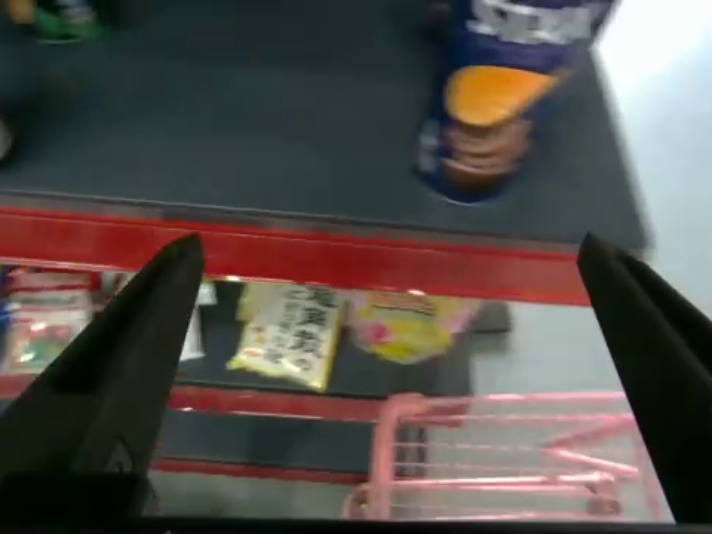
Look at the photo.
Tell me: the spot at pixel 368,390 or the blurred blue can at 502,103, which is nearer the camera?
the blurred blue can at 502,103
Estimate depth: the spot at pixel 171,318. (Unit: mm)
101 mm
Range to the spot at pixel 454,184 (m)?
0.297 m
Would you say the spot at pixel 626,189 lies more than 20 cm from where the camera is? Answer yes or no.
yes
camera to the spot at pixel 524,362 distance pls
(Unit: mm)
1210 mm
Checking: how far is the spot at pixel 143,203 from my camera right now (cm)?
29.5 cm
